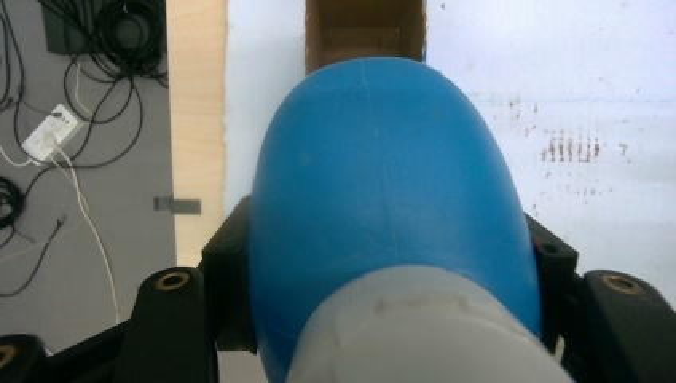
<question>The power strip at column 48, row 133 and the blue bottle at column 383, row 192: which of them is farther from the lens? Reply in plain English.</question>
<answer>The power strip.</answer>
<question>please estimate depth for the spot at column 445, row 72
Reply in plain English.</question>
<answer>Roughly 44.9 centimeters.</answer>
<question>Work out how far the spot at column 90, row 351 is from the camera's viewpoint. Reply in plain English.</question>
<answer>Approximately 6.5 centimeters.</answer>
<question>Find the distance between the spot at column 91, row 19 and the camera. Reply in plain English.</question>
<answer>Around 111.5 centimeters.</answer>
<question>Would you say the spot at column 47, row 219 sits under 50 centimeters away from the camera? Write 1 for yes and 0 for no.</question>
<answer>0</answer>
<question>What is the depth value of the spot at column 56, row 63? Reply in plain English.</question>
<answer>The spot at column 56, row 63 sits about 117.6 centimeters away.</answer>
